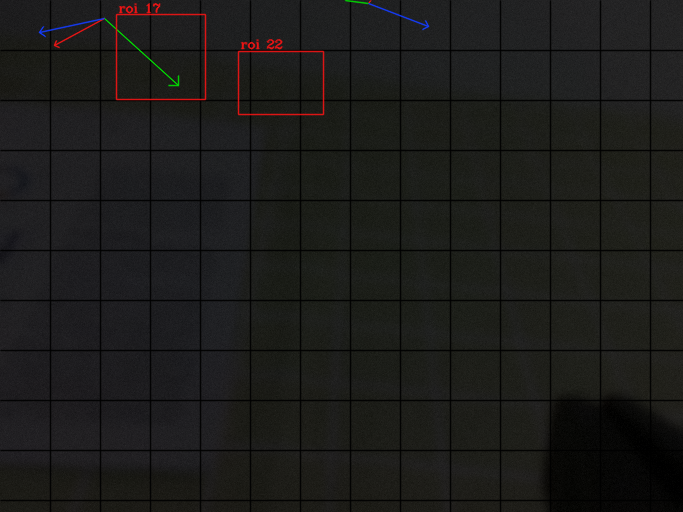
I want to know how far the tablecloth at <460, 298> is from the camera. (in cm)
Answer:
37.4
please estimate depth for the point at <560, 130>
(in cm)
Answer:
54.5
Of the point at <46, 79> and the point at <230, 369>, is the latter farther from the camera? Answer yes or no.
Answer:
no
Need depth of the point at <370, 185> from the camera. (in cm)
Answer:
44.8
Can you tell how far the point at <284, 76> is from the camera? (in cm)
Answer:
54.8
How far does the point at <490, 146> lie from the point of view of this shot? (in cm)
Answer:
51.2
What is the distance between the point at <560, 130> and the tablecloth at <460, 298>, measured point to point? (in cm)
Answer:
24.7
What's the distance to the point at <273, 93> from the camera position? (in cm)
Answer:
52.6
